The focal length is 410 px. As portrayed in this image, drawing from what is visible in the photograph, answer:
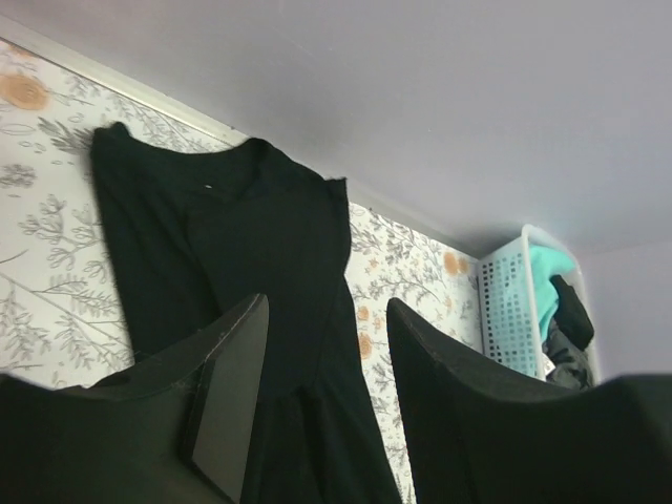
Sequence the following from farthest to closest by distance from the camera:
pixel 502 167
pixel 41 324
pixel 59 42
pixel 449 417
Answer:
pixel 502 167
pixel 59 42
pixel 41 324
pixel 449 417

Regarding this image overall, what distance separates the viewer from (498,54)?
12.52 inches

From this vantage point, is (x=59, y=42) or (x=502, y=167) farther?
(x=502, y=167)

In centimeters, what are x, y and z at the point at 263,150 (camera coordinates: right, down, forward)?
(-6.9, -11.2, 43.8)

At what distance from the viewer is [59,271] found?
285mm

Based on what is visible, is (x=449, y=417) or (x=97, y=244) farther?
(x=97, y=244)

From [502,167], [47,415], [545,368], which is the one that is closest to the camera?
[47,415]

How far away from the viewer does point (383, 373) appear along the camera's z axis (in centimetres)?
49.5

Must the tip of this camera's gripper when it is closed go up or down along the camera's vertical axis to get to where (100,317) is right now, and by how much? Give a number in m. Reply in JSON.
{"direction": "down", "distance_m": 0.027}

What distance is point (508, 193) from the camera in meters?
0.539

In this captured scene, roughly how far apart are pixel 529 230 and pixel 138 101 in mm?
568

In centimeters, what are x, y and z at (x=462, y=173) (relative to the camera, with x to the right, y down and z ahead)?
(16.2, -9.9, 49.5)

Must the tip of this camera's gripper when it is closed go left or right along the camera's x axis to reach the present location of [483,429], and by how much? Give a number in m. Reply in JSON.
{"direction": "right", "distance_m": 0.022}

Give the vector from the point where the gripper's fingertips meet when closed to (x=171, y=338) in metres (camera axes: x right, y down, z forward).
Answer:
(-0.121, 0.047, 0.172)

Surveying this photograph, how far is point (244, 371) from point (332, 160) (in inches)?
15.68

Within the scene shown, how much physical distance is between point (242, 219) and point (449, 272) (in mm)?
387

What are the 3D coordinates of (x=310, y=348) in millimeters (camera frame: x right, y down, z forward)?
(-17, 90, 404)

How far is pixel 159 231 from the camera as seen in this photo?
335mm

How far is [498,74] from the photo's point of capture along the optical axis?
1.107ft

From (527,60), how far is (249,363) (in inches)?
12.97

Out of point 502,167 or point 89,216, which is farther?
point 502,167

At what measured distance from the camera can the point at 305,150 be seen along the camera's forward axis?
465mm

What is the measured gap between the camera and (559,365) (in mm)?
648

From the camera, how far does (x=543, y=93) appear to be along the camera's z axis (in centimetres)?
35.6

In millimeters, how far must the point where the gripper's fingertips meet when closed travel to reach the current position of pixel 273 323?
242

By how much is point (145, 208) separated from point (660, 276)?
2.651ft

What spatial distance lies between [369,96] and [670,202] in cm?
45.3
